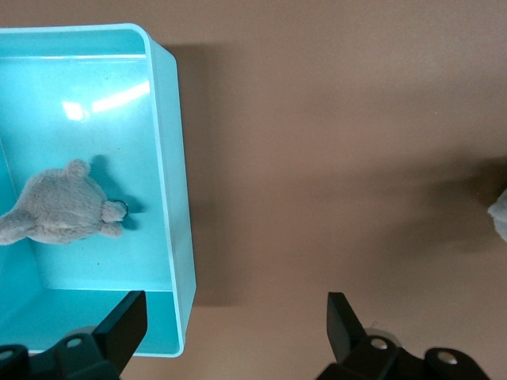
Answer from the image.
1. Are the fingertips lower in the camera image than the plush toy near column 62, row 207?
yes
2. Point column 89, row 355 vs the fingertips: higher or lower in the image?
lower
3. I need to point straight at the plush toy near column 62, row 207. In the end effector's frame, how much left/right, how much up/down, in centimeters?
left by 19.5 centimeters, up by 3.3 centimeters
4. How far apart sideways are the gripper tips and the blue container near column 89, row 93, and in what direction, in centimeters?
left by 17.6 centimeters
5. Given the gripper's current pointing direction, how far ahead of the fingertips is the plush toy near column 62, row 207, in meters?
0.161 meters
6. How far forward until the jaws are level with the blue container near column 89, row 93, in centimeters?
19.0 centimeters
